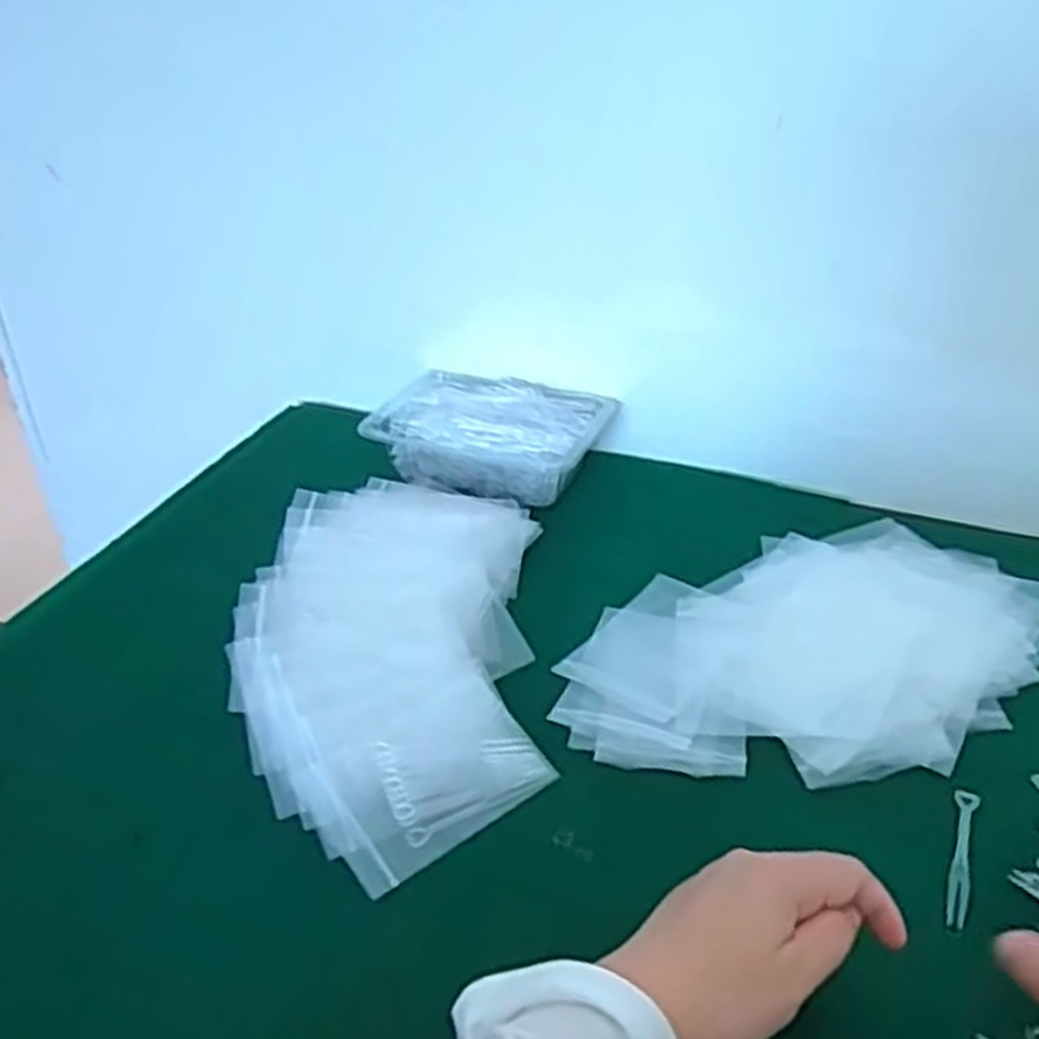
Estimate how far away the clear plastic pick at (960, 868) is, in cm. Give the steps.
Endpoints: (967, 791), (956, 931)
Physical size ≈ 6.9 cm
Size in the image = √((967 - 956)² + (931 - 791)²) = 140 px
Focal length ≈ 990 px
Depth = focal length · physical size / size in the image = 990 · 6.9 / 140 = 48.8 cm
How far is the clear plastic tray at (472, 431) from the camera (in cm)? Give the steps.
Endpoints: (369, 413), (583, 457)
Physical size ≈ 17.7 cm
Size in the image = √((583 - 369)² + (457 - 413)²) = 218 px
Depth = focal length · physical size / size in the image = 990 · 17.7 / 218 = 80.4 cm
